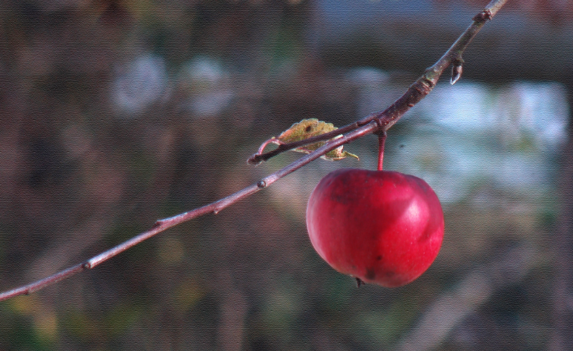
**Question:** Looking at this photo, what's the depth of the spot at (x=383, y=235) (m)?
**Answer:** Approx. 0.287 metres

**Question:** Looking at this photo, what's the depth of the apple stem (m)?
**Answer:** Approx. 0.293 metres

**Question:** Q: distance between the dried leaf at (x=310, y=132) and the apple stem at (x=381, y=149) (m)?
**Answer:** Approx. 0.037 metres

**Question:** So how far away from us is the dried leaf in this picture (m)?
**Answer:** Approx. 0.303 metres

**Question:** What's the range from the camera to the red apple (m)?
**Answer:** Approx. 0.285 metres

